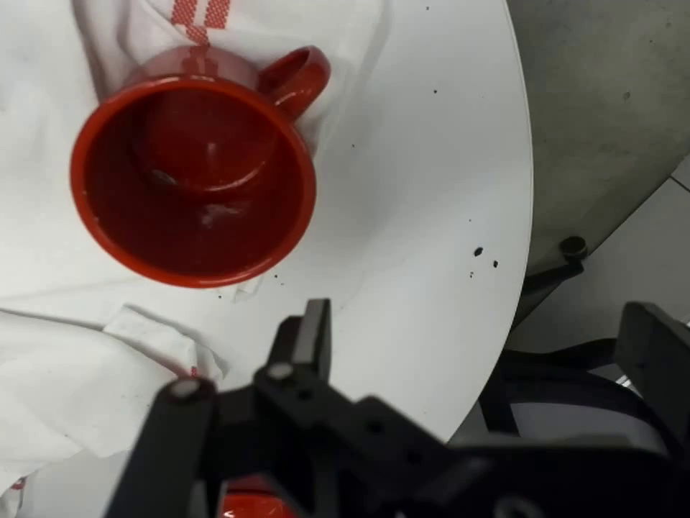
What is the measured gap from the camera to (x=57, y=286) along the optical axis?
1.091ft

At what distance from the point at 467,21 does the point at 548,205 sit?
3.580 ft

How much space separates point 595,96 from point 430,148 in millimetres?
985

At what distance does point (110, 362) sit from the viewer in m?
0.37

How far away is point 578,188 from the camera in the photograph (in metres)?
1.25

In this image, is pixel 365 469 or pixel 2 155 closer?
pixel 365 469

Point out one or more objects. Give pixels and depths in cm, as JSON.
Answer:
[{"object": "mug", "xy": [201, 180], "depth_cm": 30.1}, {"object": "towel", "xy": [1, 180], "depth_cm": 28.7}]

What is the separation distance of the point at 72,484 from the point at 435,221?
39.3 cm

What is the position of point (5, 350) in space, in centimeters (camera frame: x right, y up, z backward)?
(-22.1, -6.0, -35.7)

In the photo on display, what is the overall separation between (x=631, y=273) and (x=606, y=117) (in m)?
0.37

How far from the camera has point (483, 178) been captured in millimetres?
325

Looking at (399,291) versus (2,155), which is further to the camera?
(399,291)

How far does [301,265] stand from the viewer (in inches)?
13.60

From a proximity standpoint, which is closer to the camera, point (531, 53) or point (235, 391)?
point (235, 391)

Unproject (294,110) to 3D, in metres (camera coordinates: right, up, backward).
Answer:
(-0.025, 0.074, -0.263)

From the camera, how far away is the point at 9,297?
0.33 meters

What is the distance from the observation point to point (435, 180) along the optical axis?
0.32 metres

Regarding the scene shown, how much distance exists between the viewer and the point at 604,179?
48.86 inches
